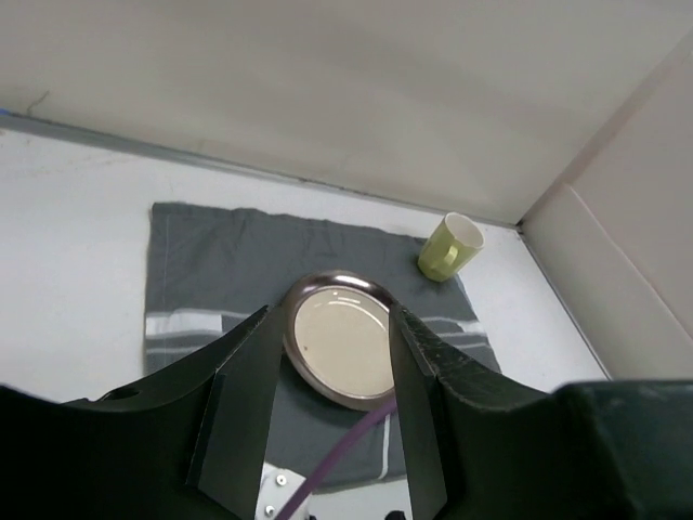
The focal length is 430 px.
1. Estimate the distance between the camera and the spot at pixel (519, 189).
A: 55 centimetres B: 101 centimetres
B
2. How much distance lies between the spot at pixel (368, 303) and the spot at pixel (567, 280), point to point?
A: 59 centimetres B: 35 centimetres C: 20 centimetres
A
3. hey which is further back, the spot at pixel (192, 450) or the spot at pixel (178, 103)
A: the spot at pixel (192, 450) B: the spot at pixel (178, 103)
B
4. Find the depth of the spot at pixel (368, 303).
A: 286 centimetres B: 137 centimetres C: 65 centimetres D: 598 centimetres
C
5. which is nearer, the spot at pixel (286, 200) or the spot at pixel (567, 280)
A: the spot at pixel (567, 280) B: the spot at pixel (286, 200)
B
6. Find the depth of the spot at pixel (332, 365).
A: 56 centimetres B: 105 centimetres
A
